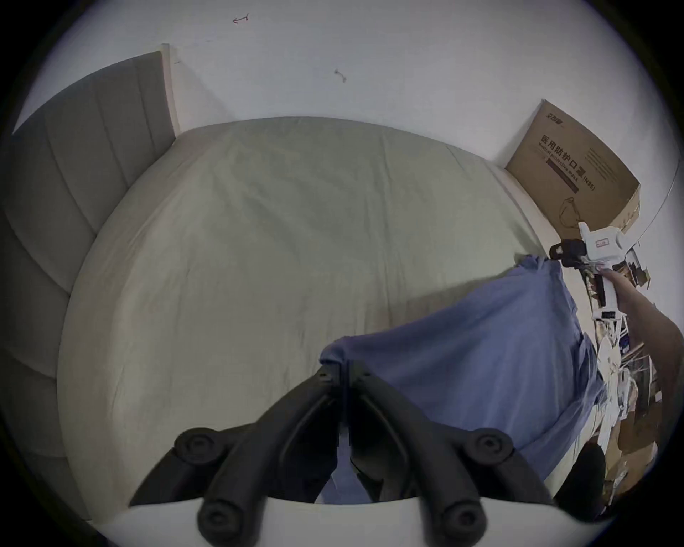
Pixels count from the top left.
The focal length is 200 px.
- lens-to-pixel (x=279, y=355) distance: 18 centimetres
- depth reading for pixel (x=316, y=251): 25 centimetres
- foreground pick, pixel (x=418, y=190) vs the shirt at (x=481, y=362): the shirt at (x=481, y=362)
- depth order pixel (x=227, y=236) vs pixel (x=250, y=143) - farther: pixel (x=250, y=143)
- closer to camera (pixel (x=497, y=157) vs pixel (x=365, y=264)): pixel (x=365, y=264)
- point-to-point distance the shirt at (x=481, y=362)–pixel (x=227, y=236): 37 centimetres
